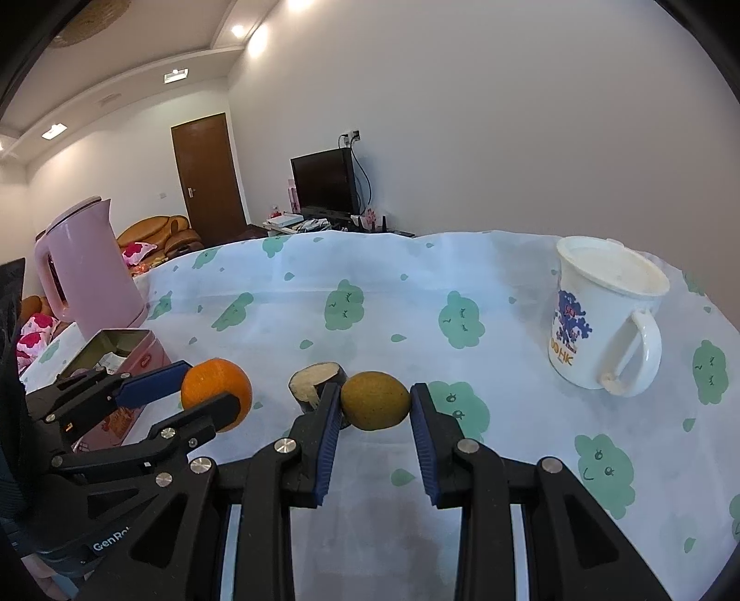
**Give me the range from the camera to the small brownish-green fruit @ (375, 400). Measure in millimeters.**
108 mm

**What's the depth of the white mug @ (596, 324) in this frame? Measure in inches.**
5.8 in

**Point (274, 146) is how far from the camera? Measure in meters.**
2.403 m

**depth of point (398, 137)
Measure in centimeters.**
129.9 cm

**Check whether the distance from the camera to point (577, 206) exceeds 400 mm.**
yep

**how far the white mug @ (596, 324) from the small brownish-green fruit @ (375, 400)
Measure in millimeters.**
155 mm

